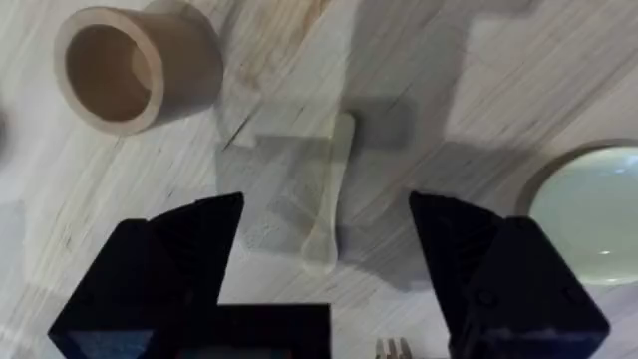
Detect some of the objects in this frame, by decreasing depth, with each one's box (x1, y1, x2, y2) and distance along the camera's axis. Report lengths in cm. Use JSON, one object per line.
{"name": "white plastic spoon", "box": [301, 113, 355, 275], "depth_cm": 23.9}
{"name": "wooden cup", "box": [55, 7, 223, 136], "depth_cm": 20.8}
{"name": "pale green plate", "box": [529, 147, 638, 285], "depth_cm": 19.6}

